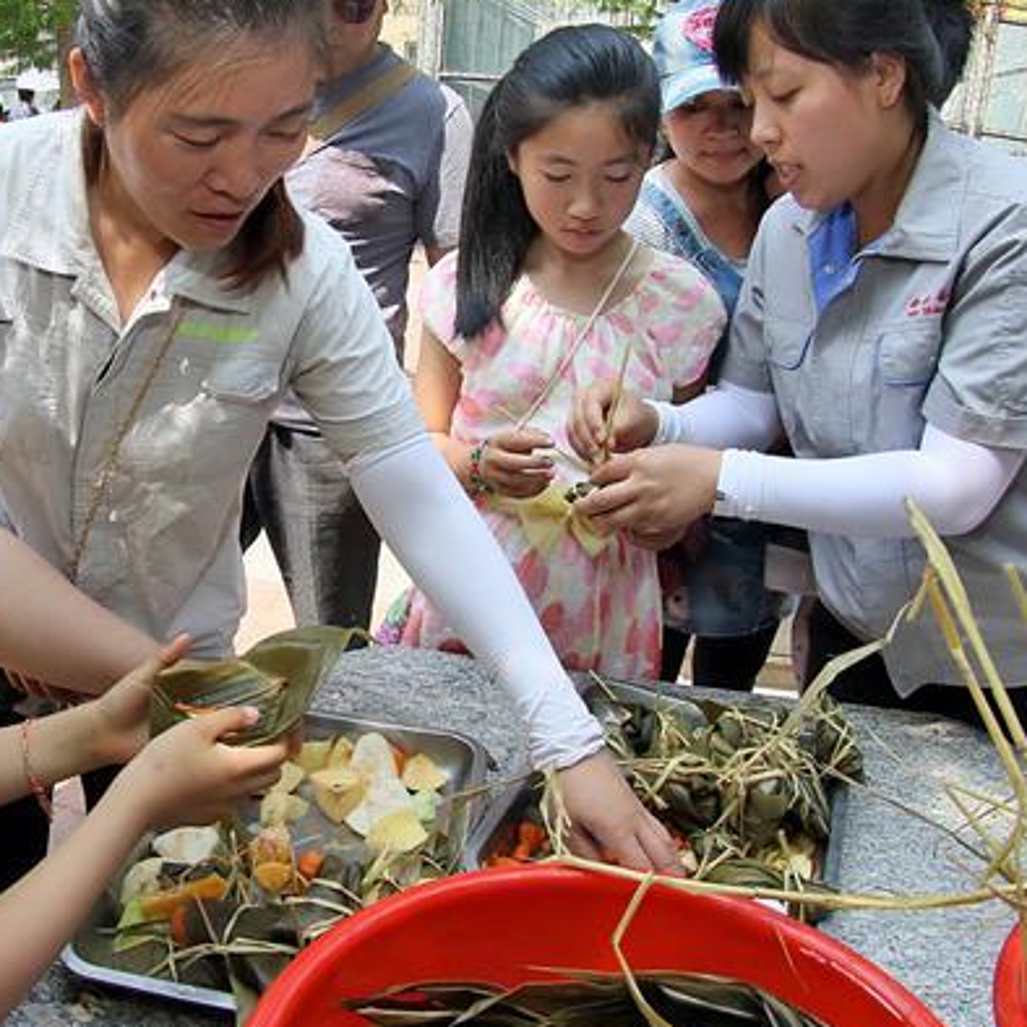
viewer distance to the metal tray at x=454, y=827:
1.34 meters
